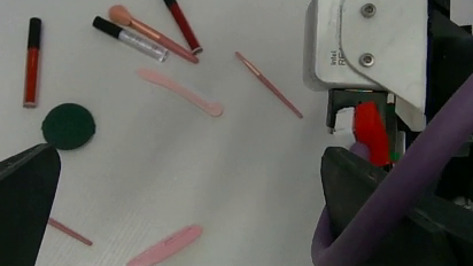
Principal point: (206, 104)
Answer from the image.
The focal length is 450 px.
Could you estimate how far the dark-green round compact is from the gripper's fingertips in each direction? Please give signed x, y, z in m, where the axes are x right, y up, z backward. (-0.135, -0.005, -0.305)
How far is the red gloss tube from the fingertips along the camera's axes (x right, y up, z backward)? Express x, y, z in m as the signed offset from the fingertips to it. (-0.178, 0.061, -0.324)
